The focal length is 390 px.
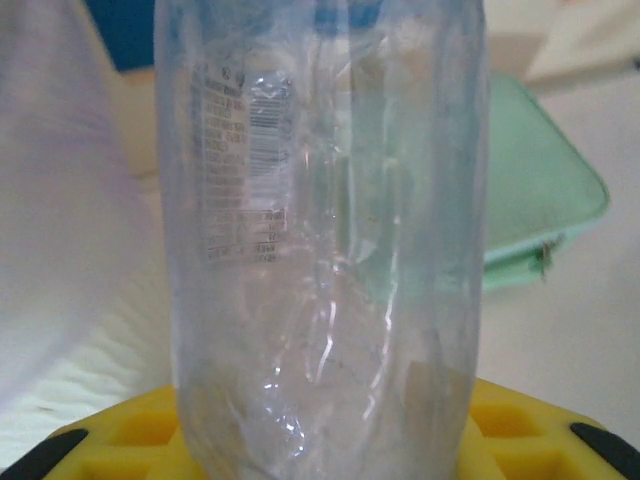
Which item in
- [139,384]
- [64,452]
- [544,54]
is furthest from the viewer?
[544,54]

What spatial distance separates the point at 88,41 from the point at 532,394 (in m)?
0.527

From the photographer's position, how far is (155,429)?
0.065 meters

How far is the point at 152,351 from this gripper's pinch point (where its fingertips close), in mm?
260

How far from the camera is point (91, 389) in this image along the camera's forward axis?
26.9 cm

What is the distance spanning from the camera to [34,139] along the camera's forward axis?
1.043 ft

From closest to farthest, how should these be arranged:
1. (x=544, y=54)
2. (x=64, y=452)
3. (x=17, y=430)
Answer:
(x=64, y=452) → (x=17, y=430) → (x=544, y=54)

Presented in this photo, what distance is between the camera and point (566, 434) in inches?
2.40

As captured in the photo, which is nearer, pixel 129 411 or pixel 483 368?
pixel 129 411

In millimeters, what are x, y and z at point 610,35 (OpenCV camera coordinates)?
(440, -309, 591)

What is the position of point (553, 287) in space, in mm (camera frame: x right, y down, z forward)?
(259, 53, 434)

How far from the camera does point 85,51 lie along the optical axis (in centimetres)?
35.4

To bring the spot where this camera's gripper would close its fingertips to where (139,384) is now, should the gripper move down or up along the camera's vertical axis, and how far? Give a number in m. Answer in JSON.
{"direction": "down", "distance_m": 0.077}

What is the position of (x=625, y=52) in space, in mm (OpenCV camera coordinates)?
(499, -306, 638)

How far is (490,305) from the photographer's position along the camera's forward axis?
42.0cm

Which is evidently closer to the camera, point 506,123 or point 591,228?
point 506,123

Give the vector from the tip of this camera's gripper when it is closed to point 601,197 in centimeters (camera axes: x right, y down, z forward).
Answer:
(27.3, -7.6, 28.6)

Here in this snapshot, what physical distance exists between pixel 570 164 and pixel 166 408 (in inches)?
17.71

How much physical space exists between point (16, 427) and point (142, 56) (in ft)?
1.064

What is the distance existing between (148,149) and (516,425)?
0.492m

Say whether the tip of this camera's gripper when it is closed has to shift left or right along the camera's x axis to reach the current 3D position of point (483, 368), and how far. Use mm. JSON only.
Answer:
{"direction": "right", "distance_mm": 159}

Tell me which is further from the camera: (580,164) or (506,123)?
(506,123)

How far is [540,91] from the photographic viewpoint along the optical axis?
60.1cm

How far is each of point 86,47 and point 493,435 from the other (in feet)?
1.405

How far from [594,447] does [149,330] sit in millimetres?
311

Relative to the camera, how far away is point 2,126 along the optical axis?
293 millimetres

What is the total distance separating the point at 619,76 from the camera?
62.2cm
